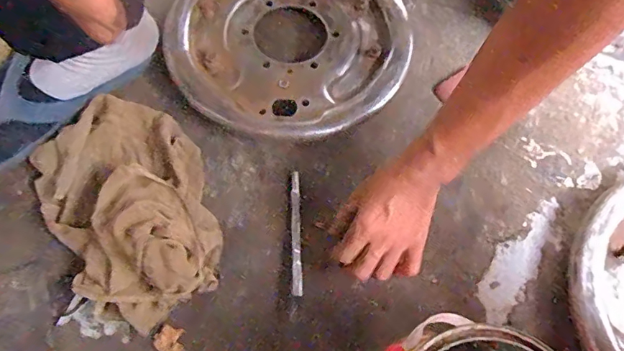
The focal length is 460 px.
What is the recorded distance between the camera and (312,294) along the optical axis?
48.1 cm

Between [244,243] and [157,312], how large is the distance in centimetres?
10.9

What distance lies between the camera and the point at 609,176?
1.756 ft

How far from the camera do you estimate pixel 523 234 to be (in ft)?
1.69

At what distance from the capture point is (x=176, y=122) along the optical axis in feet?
1.78

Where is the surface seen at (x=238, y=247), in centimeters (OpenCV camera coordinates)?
(-7.9, 7.8, 49.7)

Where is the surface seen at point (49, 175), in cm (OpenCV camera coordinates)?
(-28.4, -0.1, 50.4)

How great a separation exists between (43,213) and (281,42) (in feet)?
1.10

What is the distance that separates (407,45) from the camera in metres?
0.56

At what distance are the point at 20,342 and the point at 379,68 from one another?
482mm

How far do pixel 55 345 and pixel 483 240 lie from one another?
0.46 metres

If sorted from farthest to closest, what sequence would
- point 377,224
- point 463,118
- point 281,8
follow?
1. point 281,8
2. point 377,224
3. point 463,118

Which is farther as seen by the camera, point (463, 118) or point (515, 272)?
point (515, 272)

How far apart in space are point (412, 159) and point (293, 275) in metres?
0.18

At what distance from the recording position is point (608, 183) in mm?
530

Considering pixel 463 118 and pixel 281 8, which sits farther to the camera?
pixel 281 8

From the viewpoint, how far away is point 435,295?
19.30 inches

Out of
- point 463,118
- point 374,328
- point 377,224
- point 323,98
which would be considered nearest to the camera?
point 463,118

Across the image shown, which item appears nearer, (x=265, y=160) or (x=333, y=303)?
(x=333, y=303)

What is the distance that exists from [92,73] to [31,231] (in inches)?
7.12

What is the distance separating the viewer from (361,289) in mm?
489

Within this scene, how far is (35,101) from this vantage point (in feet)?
1.68

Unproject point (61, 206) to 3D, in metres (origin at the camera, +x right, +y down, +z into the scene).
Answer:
(-0.270, 0.033, 0.501)
